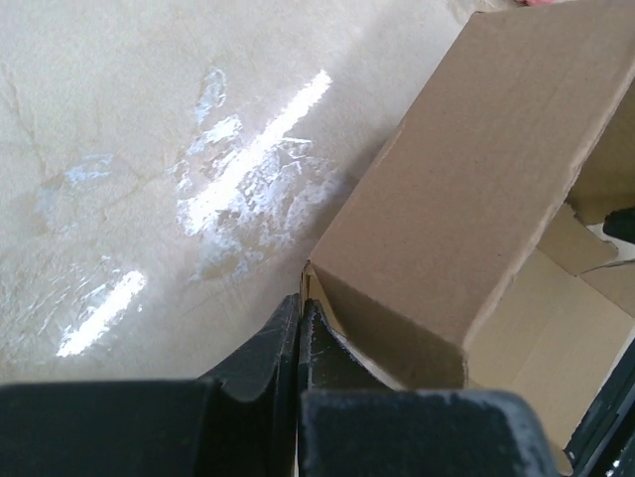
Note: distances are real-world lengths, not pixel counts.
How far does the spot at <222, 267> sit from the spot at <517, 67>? distance from the spot at <517, 67> to the spot at <222, 267> is roughly 16.4 centimetres
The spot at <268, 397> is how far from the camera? From the lens, the spot at <268, 397> is about 6.0 centimetres away.
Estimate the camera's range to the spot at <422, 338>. The distance between the camera and the spot at <422, 338> comes out to 10.5 centimetres.
